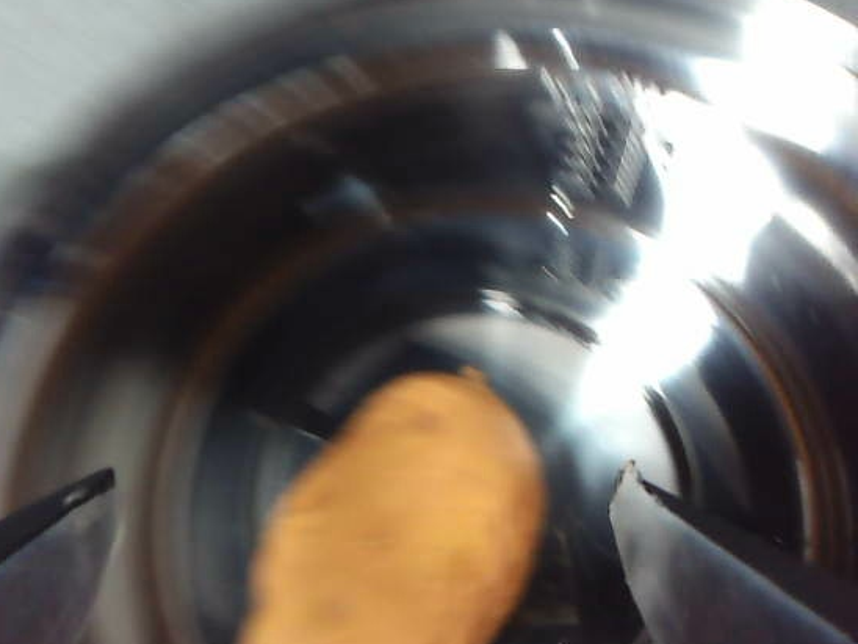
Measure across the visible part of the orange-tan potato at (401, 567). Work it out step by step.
Physical span ≈ 5.7 cm
Endpoints: (288, 489), (496, 633)
Apparent span = √((496 - 288)² + (633 - 489)²) = 253 px
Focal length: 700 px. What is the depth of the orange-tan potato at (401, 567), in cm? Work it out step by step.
Depth = focal length · physical span / apparent span = 700 · 5.7 / 253 = 15.8 cm
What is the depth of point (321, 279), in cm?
22.1
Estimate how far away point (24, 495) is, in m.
0.17
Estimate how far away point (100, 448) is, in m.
0.19
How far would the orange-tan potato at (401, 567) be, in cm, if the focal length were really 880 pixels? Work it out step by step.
Depth = focal length · physical span / apparent span = 880 · 5.7 / 253 = 19.8 cm
